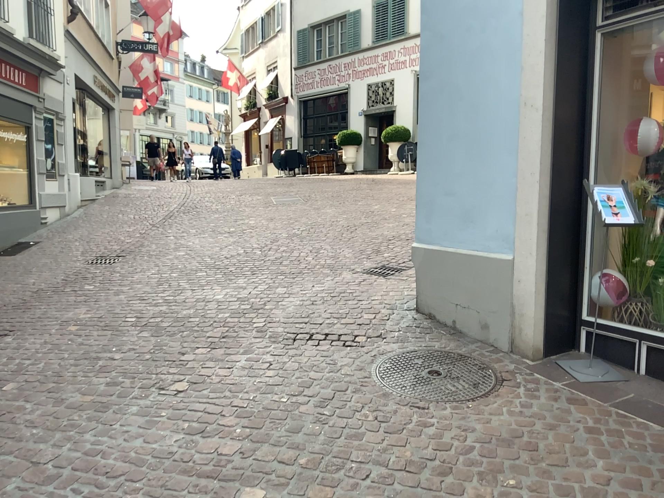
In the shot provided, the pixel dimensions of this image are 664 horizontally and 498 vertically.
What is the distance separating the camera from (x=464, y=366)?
11.2 feet

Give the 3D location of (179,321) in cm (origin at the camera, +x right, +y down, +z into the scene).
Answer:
(-120, 59, 447)

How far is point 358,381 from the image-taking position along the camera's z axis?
10.6 ft

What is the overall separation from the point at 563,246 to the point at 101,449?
2894 millimetres

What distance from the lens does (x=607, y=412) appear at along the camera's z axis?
2744 millimetres

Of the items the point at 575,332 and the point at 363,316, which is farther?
the point at 363,316

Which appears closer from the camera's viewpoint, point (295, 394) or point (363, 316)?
point (295, 394)

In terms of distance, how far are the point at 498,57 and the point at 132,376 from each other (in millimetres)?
3057

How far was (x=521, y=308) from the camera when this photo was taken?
11.4 ft

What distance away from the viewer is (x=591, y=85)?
3.48 metres

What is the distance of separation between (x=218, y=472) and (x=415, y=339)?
1880mm

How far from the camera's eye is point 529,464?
2316 millimetres

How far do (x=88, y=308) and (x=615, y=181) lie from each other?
4.44 meters

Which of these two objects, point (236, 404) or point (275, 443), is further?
point (236, 404)

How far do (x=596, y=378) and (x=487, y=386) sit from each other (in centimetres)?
66

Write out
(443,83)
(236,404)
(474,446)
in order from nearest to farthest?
(474,446) < (236,404) < (443,83)

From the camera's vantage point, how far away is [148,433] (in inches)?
107

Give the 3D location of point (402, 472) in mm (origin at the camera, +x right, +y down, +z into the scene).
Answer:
(315, 930, 2299)

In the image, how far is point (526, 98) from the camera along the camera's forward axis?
3.33 meters

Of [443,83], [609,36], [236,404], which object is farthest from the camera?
[443,83]

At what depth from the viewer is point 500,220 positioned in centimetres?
357

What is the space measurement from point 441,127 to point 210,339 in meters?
2.28

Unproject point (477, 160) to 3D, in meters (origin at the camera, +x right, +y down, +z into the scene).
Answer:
(1.02, -0.60, 3.74)
